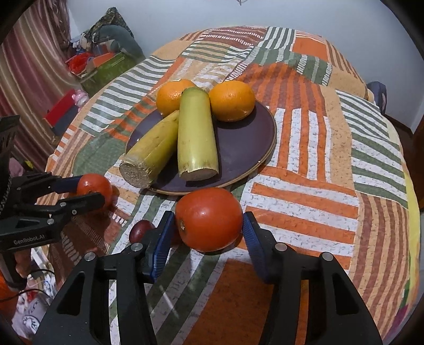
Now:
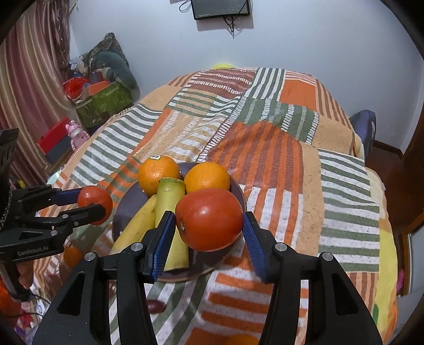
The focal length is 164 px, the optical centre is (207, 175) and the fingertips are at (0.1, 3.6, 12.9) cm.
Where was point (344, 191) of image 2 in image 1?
[365, 124]
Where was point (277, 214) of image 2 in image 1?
[306, 130]
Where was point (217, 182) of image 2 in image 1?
[243, 93]
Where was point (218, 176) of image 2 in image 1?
[243, 89]
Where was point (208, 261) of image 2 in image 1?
[240, 168]
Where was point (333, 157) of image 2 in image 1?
[350, 96]
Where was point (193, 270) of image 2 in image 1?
[224, 178]
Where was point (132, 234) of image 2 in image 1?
[152, 137]
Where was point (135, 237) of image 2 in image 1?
[154, 140]
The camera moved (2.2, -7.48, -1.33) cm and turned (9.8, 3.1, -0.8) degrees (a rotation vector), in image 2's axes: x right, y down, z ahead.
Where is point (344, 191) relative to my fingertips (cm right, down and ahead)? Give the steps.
Same point in image 1: (365, 124)
Lens distortion: too large to triangulate
Depth by eye ≈ 19.7 cm
Right of the camera ≈ 22.4 cm
Down from the camera ≈ 2.5 cm
Offset = (right, down, depth) − fingertips = (22.4, 2.5, 19.7) − (0.1, 3.6, 12.9) = (22.3, -1.1, 6.8) cm
Between the fingers? no
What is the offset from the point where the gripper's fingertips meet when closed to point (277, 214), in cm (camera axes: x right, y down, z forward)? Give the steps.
Same point in image 1: (306, 130)
Lens distortion: too large to triangulate
Depth by eye ≈ 19.5 cm
Right of the camera ≈ 9.0 cm
Down from the camera ≈ 5.0 cm
Offset = (right, down, depth) − fingertips = (9.0, 5.0, 19.5) − (0.1, 3.6, 12.9) = (8.9, 1.4, 6.6) cm
Between the fingers? no
